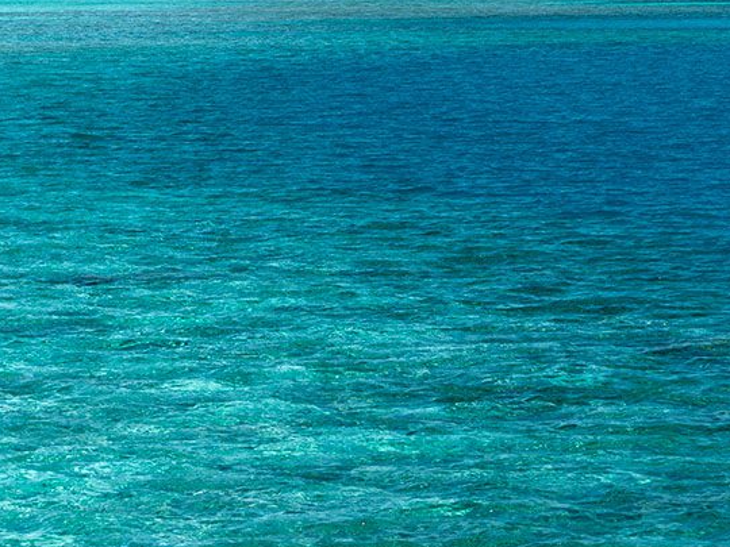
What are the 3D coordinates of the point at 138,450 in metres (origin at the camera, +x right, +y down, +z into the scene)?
(-2.90, 2.27, 23.33)

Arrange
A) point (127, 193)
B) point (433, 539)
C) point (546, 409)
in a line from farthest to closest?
point (127, 193)
point (546, 409)
point (433, 539)

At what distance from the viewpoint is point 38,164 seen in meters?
56.8

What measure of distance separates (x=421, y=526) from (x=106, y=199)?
29496mm

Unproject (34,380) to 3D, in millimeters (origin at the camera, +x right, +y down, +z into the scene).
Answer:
(-4947, 1597, 27286)

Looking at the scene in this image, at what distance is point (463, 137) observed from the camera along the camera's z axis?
65.2 m

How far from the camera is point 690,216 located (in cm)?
4567

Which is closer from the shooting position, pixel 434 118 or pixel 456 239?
pixel 456 239

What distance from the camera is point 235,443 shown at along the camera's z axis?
23.8 m

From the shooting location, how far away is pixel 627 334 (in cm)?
3092

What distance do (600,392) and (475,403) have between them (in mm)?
1993

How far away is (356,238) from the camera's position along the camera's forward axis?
1659 inches

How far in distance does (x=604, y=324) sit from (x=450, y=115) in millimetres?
41825

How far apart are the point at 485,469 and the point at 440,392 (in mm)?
4191

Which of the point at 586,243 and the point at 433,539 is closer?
the point at 433,539

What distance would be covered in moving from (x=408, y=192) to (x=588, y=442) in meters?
26.9

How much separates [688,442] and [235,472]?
6.02 m

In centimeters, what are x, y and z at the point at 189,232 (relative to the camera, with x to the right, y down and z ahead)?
(-408, -94, 4272)

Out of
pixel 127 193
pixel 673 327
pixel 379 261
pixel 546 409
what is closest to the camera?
pixel 546 409

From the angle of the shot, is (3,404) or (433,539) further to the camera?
(3,404)

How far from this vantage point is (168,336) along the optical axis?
1203 inches

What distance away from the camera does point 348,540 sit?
19.7 m

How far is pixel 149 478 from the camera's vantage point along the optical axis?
22042 millimetres
